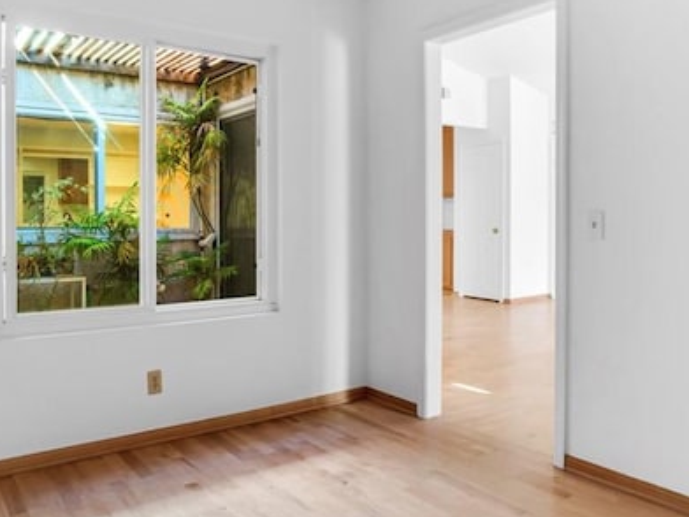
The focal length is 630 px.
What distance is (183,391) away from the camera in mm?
3371

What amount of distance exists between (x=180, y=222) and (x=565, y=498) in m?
2.32

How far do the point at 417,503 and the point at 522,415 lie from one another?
1.42 m

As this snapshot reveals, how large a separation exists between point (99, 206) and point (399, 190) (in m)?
1.77

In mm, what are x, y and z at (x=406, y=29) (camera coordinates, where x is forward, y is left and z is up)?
(3771, -372, 1385)

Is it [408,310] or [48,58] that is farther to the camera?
[408,310]

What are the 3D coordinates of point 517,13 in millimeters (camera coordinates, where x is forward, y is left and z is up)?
(3182, -865, 1235)

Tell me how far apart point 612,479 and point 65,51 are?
324 cm

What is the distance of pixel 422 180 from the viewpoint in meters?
3.73

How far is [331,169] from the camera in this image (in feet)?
12.9

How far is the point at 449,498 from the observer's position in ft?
8.97

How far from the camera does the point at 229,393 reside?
140 inches

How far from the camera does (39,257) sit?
2988 mm

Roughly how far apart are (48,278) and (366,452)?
1803mm

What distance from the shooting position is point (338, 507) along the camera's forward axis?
8.59 ft

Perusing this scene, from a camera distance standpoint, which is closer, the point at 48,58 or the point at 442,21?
the point at 48,58

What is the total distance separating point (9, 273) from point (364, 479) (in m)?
1.91

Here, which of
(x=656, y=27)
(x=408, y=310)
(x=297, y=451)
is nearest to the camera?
(x=656, y=27)

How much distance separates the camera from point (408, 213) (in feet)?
12.6

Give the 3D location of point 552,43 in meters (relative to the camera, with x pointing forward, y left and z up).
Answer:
(7.01, -2.28, 2.37)

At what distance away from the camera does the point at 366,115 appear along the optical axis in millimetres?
4076

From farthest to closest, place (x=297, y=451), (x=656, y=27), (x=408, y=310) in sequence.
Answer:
(x=408, y=310), (x=297, y=451), (x=656, y=27)
